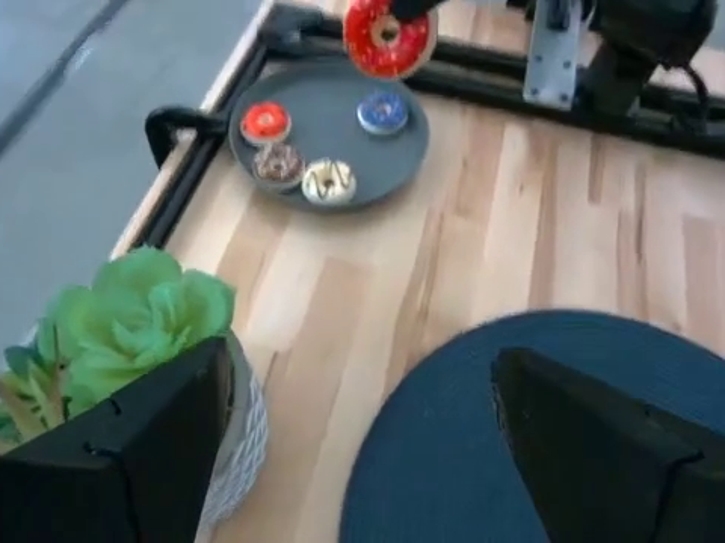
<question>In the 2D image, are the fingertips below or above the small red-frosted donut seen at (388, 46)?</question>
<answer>below</answer>
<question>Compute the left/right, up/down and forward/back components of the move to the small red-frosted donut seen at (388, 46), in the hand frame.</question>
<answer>right: 0.025 m, then up: 0.082 m, then forward: 0.186 m</answer>
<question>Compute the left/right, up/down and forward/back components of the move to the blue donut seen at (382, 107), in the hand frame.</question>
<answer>right: 0.051 m, then up: 0.047 m, then forward: 0.432 m</answer>
